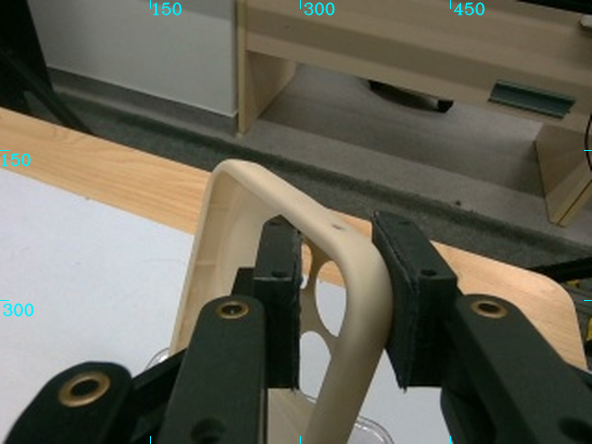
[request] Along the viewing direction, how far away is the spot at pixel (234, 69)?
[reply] 1.36 m.
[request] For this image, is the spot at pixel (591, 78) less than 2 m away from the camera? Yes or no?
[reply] Yes.
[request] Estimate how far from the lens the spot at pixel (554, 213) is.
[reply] 1.36 m.
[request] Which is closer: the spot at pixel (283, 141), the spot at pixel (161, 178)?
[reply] The spot at pixel (161, 178).
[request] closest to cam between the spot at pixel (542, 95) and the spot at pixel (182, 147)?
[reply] The spot at pixel (542, 95).
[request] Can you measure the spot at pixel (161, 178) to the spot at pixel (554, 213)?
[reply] 1.40 m.
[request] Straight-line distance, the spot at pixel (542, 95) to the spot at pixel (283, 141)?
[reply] 0.86 m.
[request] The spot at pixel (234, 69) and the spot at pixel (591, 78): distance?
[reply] 1.04 m.
